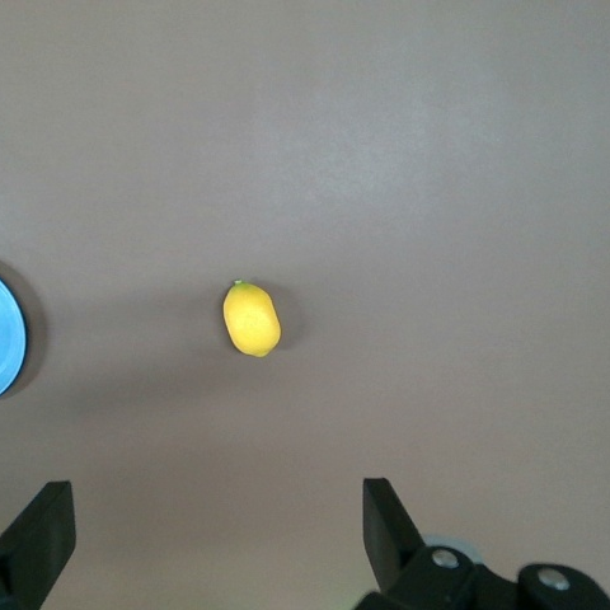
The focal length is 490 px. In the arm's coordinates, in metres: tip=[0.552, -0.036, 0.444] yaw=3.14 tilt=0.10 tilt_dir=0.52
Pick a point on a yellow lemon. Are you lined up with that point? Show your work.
Yellow lemon: pixel (252, 319)
Going straight down, the gripper lands at: (269, 301)
Error right in the picture ≈ -0.018 m
Error up in the picture ≈ -0.017 m
Picture right, in the arm's axes = (cos(yaw), sin(yaw)) = (cos(3.14), sin(3.14)) = (-1.000, 0.002)
Picture up, in the arm's axes = (-sin(yaw), cos(yaw)) = (-0.002, -1.000)
Move = error right × picture right + error up × picture up = -0.018 × (-1.000, 0.002) + (-0.017) × (-0.002, -1.000) = (0.018, 0.017) m
New position = tip + move = (0.552, -0.036) + (0.018, 0.017) = (0.570, -0.019) m
Length of the move = √(0.018² + 0.017²) = 0.025 m
Lined up (within 0.02 m)? 0.025 ≥ 0.02, so no
